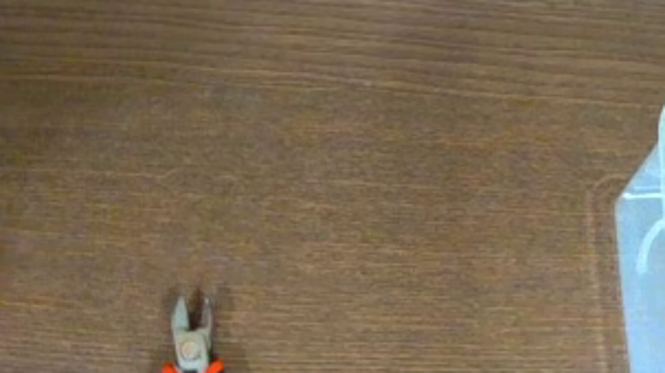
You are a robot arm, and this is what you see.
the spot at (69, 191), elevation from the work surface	0.0 centimeters
